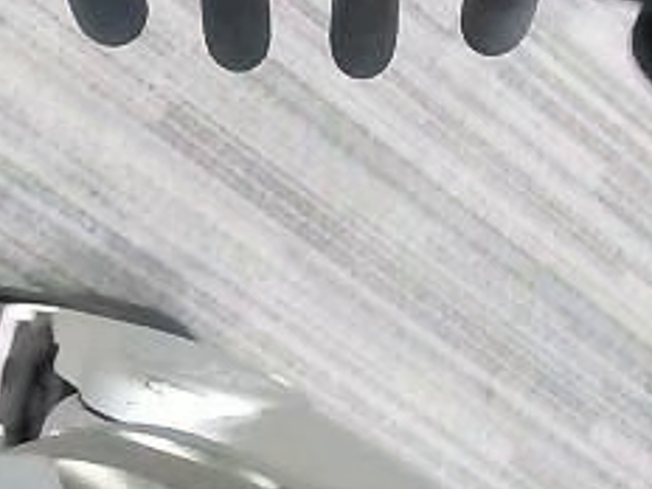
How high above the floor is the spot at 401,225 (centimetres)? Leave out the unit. 0.0
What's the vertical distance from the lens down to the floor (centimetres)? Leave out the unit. 61.2
